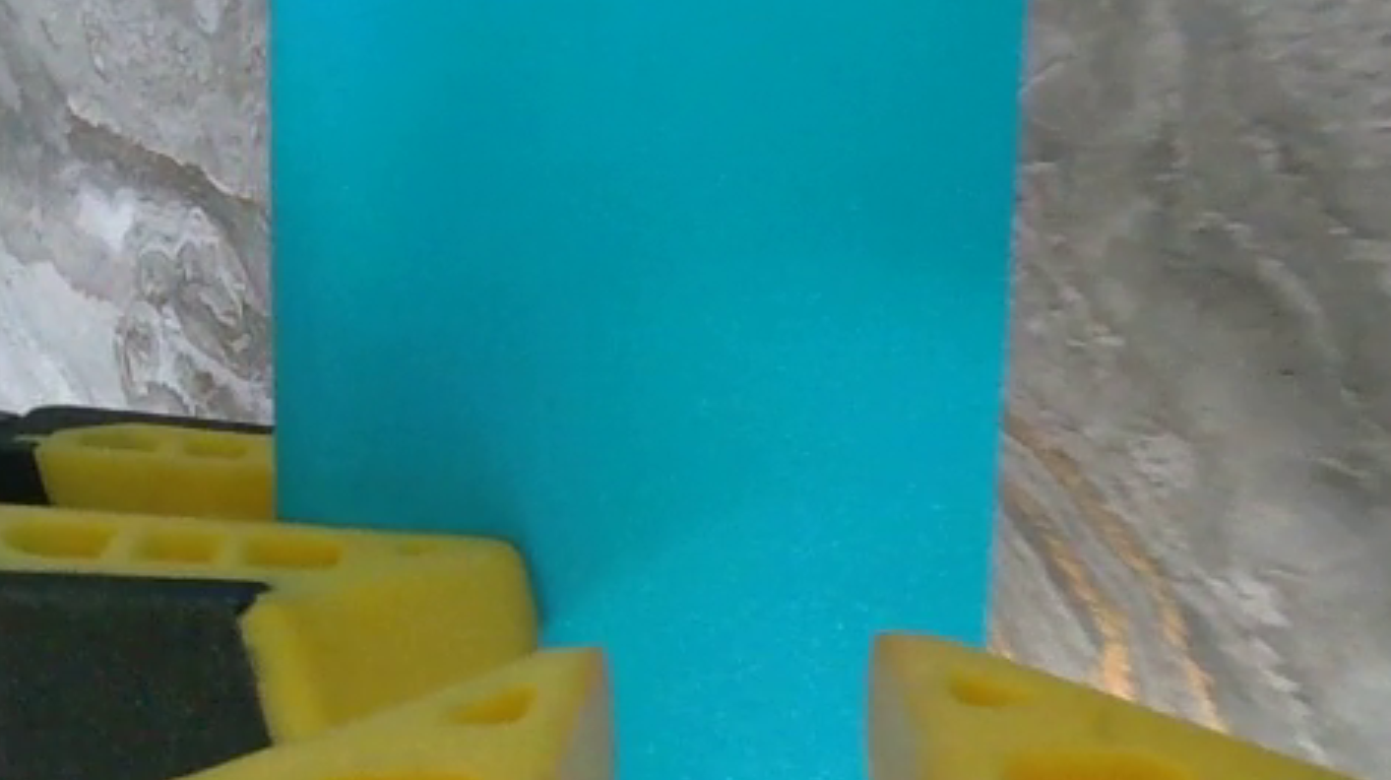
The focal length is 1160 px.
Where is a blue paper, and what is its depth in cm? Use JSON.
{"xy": [651, 7], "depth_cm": 12.8}
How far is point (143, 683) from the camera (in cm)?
10.9
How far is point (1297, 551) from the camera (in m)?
0.109
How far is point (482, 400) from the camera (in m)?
0.140
